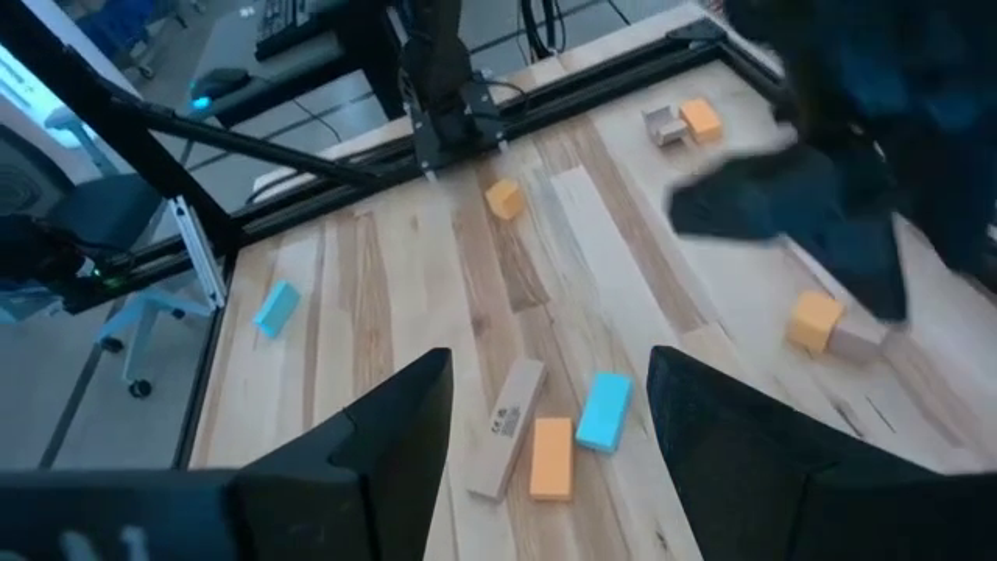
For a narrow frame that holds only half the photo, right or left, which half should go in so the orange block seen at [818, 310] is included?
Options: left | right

right

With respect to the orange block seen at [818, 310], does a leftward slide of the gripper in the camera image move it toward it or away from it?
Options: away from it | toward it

away from it

